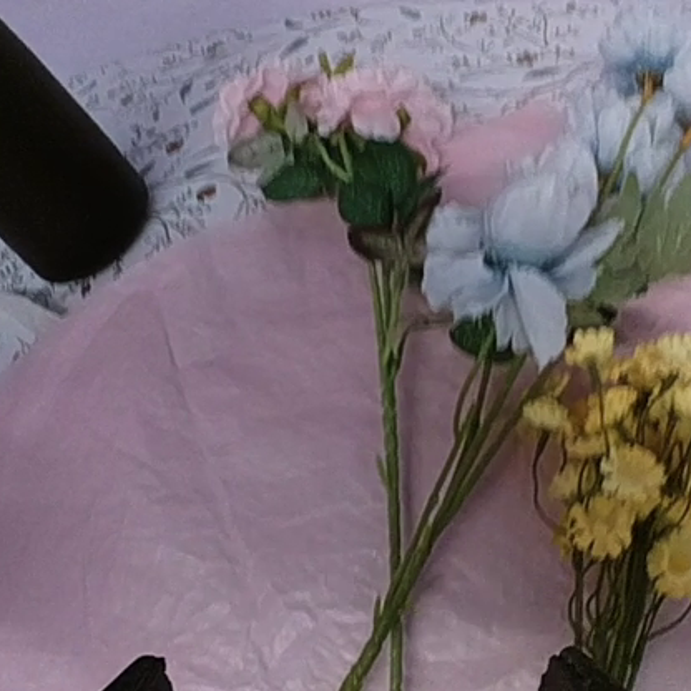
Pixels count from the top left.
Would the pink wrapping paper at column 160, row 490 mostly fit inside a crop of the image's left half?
yes
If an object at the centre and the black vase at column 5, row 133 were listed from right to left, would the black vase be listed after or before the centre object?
after
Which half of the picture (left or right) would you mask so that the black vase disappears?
left
